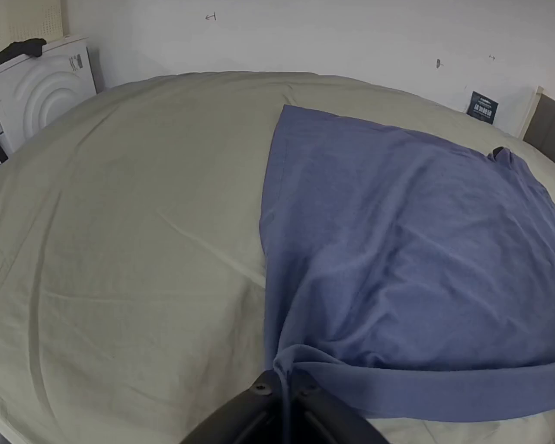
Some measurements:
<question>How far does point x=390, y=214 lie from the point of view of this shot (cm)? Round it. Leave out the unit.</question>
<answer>22</answer>
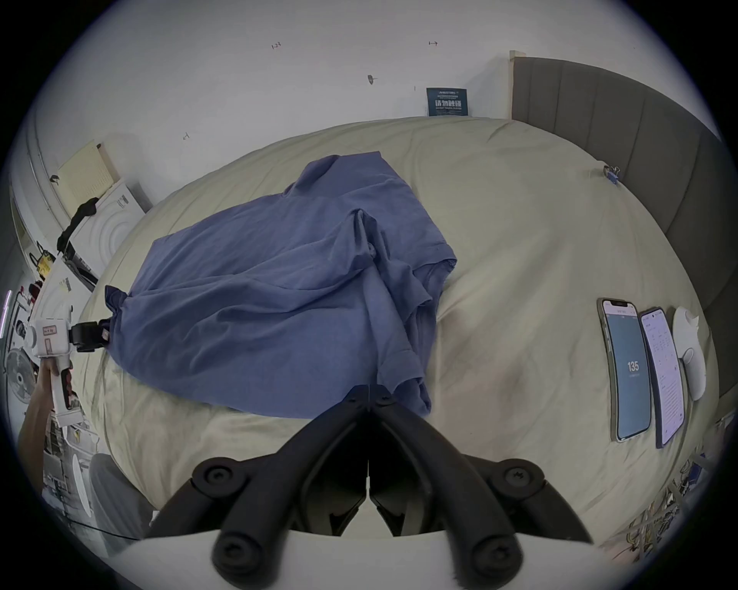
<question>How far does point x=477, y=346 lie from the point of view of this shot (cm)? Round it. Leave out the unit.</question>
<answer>15</answer>
